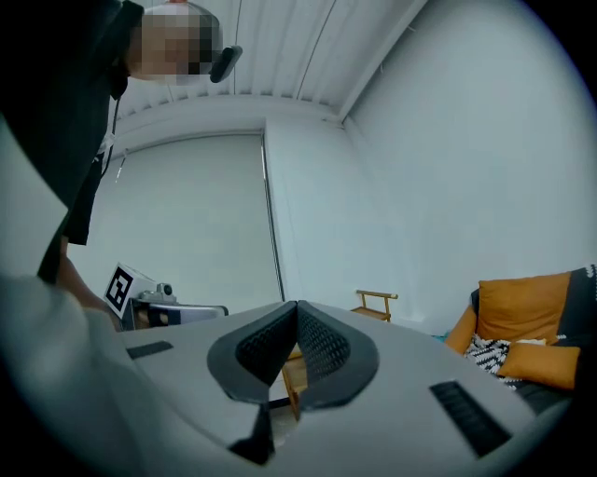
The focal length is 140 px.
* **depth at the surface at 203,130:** 1.099 metres
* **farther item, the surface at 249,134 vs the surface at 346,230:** the surface at 249,134
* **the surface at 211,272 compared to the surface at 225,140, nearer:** the surface at 211,272
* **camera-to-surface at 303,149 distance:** 1.170 metres
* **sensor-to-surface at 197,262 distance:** 0.938 metres
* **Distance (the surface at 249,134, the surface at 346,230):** 1.410 metres
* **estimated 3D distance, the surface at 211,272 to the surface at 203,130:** 1.430 metres
